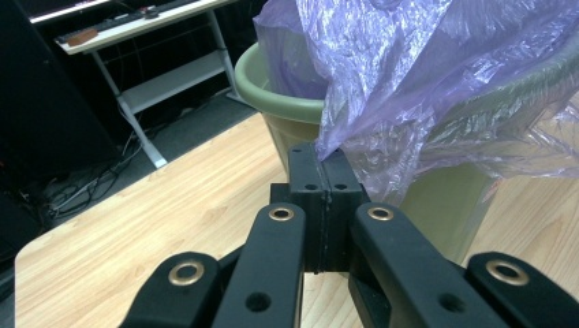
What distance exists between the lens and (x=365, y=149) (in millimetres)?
108

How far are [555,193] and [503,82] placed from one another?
0.981 ft

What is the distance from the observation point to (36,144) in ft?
5.036

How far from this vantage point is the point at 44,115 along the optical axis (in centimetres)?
143.7

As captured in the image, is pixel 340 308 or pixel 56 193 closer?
pixel 340 308

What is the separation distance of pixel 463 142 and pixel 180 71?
2120mm

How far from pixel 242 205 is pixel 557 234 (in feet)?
1.099

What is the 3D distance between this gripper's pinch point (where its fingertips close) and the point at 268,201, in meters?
0.282

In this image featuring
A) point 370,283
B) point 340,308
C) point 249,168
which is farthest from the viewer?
point 249,168

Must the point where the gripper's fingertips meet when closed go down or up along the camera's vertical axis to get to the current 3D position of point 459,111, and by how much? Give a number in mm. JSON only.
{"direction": "up", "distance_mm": 26}

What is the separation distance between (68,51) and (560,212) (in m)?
1.578

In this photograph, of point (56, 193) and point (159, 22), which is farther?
point (56, 193)

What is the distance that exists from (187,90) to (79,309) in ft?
6.822

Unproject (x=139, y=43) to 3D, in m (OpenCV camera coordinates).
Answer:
(-0.935, -0.756, 1.840)

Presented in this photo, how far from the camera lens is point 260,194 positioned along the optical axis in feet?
1.320

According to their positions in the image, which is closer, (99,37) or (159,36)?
(99,37)

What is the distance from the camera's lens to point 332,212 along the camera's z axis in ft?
0.277

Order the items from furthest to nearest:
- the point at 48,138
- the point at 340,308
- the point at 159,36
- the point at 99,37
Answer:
1. the point at 159,36
2. the point at 48,138
3. the point at 99,37
4. the point at 340,308

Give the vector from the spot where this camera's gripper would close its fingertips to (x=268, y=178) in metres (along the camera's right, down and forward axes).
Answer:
(-0.040, 0.013, 0.314)

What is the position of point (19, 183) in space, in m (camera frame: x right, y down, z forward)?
(-1.429, 0.104, 1.557)

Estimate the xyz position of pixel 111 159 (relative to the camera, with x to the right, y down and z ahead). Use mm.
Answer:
(-1000, -27, 1653)

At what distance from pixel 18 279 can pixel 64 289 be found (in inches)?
3.29

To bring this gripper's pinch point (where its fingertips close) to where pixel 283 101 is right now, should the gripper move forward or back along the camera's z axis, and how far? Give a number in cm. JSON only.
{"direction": "forward", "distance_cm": 4.9}

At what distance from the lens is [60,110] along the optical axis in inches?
56.26

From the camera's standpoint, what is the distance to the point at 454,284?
5.2 cm

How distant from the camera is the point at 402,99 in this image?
0.348 feet

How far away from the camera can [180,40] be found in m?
1.998
